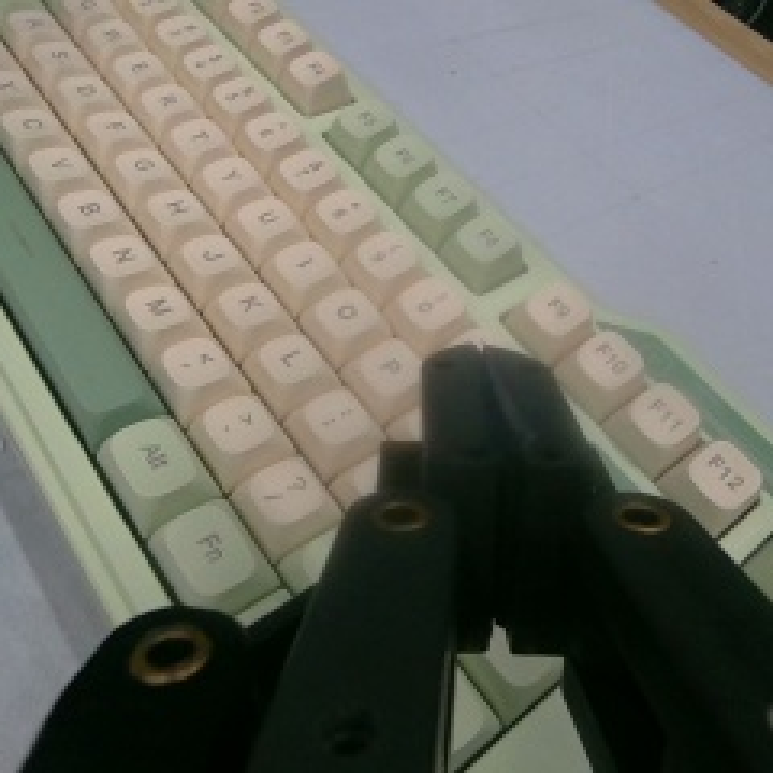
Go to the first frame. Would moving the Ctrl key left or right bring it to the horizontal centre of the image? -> Right
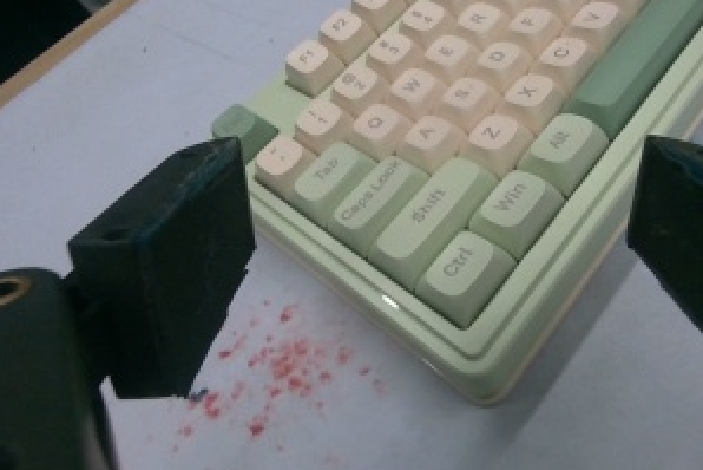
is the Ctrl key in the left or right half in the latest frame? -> Right
